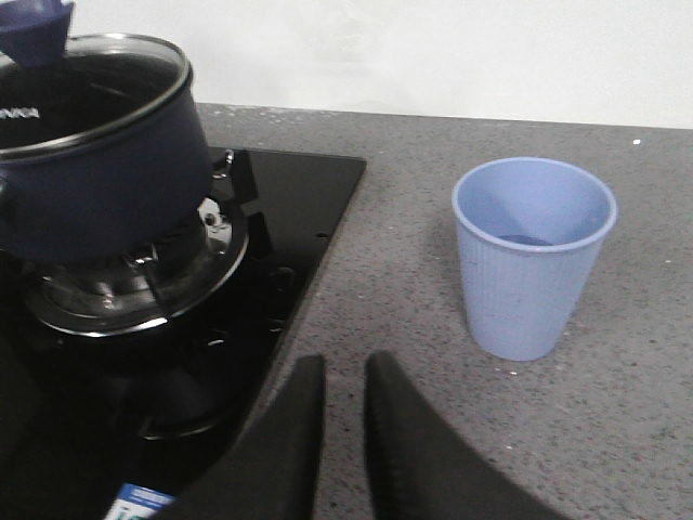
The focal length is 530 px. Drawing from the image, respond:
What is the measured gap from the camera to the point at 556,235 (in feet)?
1.034

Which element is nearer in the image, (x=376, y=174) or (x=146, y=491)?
(x=146, y=491)

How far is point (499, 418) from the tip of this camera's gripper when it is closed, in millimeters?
221

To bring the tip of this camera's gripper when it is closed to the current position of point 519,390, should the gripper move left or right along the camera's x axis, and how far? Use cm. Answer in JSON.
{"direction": "right", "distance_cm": 10.2}

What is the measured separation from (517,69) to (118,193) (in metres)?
0.394

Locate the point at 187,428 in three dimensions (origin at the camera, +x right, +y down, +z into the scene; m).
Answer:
(-0.091, 0.106, 0.315)

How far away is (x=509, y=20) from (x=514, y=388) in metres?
0.346

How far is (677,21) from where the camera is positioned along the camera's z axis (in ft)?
1.528

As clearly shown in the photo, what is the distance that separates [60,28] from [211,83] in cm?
30.8

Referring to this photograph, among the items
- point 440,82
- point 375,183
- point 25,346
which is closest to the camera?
point 25,346

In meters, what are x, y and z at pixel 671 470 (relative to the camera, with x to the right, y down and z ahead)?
(0.171, 0.116, 0.278)

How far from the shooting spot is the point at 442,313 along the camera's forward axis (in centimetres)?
37.1

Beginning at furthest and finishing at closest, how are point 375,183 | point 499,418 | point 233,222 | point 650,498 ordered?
point 375,183 → point 233,222 → point 499,418 → point 650,498

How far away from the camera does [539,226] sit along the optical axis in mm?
324

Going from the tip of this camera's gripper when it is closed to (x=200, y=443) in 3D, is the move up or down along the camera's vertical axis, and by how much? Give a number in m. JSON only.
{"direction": "down", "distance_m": 0.080}

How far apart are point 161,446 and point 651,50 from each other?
51.3 centimetres

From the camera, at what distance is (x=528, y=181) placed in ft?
1.049

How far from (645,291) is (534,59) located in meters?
0.257

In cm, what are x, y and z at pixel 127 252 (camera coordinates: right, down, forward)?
(-13.9, 0.4, 34.5)

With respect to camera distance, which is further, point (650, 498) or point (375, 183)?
point (375, 183)

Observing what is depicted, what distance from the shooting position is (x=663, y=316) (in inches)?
13.89

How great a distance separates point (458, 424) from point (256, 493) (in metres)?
0.265

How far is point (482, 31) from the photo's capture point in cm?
51.0

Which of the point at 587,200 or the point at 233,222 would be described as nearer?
the point at 587,200

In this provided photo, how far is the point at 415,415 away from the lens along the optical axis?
0.281ft

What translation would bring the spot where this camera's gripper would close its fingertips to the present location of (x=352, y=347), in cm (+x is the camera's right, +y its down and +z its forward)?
(0.3, 3.5, 24.0)

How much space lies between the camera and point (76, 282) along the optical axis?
389 mm
